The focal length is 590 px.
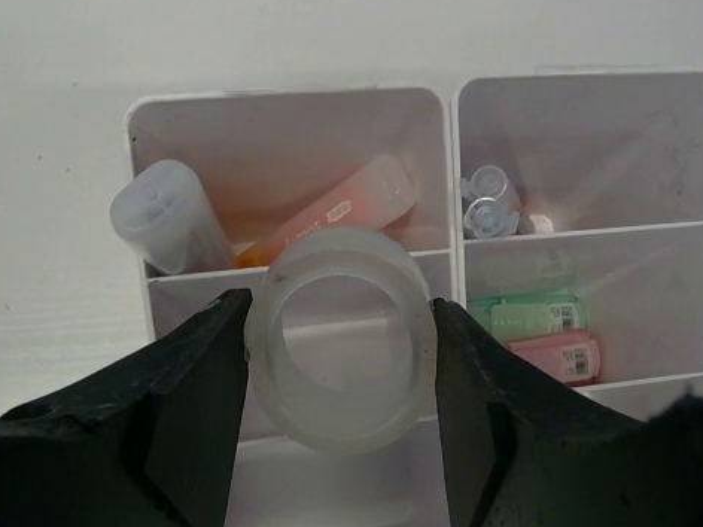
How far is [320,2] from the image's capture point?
0.34 metres

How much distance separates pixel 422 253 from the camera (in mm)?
182

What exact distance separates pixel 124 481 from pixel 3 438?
0.03 metres

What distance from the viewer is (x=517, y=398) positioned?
8.3 cm

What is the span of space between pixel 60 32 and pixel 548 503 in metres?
0.35

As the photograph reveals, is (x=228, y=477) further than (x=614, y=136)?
No

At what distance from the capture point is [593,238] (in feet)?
0.65

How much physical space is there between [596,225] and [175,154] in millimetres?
193

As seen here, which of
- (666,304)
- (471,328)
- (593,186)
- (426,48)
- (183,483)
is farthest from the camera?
(426,48)

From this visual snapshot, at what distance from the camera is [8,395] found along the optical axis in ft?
0.86

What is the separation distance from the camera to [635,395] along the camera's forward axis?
21.1 cm

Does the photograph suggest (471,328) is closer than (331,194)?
Yes

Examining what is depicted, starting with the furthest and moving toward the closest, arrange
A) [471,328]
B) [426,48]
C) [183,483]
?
[426,48] → [471,328] → [183,483]

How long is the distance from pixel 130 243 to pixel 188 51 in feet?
0.69

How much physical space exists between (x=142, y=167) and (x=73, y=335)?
13.5cm

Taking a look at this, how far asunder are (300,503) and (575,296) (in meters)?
0.16

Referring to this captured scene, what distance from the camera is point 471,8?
34.9 centimetres

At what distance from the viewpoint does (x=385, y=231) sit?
0.726 feet

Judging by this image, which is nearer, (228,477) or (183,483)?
(183,483)

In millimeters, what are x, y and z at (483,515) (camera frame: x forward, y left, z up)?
(83, -19, -36)

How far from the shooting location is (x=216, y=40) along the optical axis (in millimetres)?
323

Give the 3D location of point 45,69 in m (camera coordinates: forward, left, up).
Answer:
(0.307, 0.162, 0.103)

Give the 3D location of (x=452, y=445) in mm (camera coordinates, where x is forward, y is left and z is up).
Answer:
(111, -19, -34)
